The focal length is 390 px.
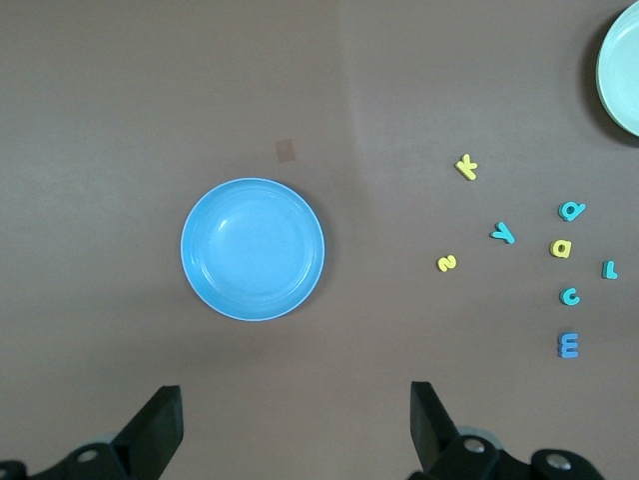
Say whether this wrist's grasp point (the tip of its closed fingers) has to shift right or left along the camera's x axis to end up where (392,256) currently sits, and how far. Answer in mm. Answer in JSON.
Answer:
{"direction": "right", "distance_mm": 111}

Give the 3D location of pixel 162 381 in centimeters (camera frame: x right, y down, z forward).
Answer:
(-23.8, 20.3, 57.0)

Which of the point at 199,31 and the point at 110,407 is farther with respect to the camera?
the point at 110,407

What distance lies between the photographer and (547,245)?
55.6cm

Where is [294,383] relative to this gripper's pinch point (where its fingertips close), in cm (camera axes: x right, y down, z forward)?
(-3.2, 14.3, 40.7)

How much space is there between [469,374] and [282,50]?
537mm

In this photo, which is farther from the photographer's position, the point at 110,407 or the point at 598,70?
the point at 110,407

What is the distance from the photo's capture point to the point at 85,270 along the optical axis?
556 millimetres

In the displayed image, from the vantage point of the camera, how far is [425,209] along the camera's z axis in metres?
0.552

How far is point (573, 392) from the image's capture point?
573mm

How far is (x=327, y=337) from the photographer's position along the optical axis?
0.565m

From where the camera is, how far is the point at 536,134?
0.544m

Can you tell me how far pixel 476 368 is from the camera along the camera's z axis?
0.570 m

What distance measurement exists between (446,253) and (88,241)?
0.516 meters

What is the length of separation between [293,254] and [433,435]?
444 mm

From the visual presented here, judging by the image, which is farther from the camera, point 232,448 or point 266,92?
point 232,448

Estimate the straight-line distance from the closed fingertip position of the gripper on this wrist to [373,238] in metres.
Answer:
0.405

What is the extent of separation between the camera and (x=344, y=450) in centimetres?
57.9

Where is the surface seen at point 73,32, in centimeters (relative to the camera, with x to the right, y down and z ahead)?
(-34.3, -29.1, 52.9)

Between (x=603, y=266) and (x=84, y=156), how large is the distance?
76.2cm

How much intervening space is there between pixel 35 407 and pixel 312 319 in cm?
43.4

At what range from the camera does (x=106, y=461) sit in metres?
0.101

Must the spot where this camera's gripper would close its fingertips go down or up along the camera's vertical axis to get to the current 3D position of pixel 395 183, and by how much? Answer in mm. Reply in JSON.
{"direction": "up", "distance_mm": 148}

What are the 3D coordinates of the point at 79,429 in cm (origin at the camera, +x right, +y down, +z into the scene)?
(-36.5, 27.7, 57.5)

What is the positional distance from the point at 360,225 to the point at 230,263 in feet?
0.637
